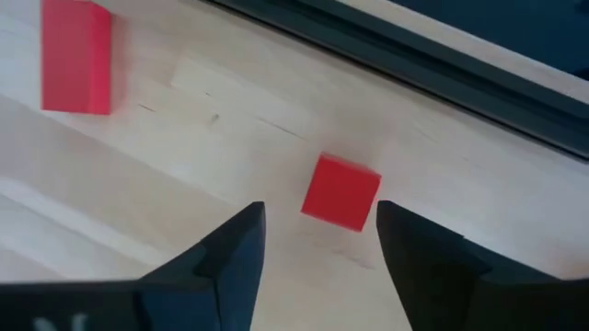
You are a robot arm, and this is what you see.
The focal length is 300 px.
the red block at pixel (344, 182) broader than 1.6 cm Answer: yes
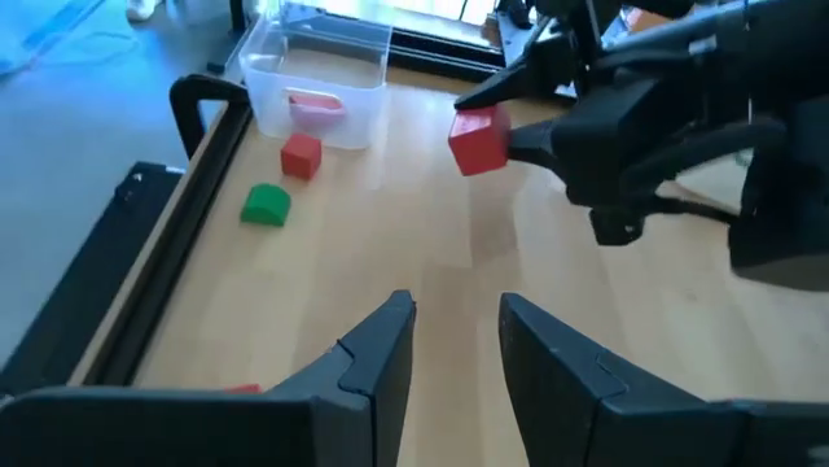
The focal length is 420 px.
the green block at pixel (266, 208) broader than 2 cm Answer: yes
